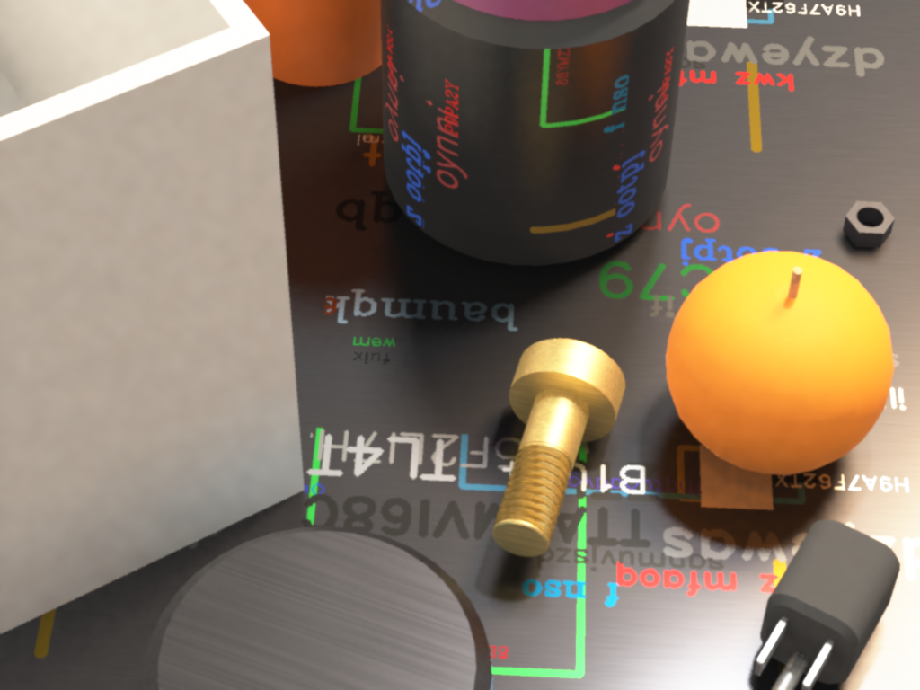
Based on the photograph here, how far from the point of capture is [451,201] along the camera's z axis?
63.3cm

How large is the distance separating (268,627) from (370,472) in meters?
0.083

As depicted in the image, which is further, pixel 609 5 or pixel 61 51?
pixel 61 51

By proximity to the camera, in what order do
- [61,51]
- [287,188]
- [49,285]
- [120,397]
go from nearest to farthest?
1. [49,285]
2. [120,397]
3. [61,51]
4. [287,188]

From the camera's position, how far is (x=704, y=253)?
65.6 centimetres

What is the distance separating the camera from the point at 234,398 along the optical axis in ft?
1.814

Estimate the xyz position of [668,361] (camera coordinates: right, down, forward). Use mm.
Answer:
(57, 5, 590)

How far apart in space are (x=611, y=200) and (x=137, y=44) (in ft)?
0.518

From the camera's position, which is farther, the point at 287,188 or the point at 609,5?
the point at 287,188

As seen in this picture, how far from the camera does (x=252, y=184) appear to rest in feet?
1.637

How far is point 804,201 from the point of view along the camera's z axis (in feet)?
2.200

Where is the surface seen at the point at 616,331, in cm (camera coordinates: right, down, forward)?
(4.6, -0.4, 63.7)

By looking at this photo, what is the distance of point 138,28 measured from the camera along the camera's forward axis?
1.754 feet

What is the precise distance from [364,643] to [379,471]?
0.277 feet

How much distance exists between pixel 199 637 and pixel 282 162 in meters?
0.197

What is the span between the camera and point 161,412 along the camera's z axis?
541 mm

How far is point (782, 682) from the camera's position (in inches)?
21.67
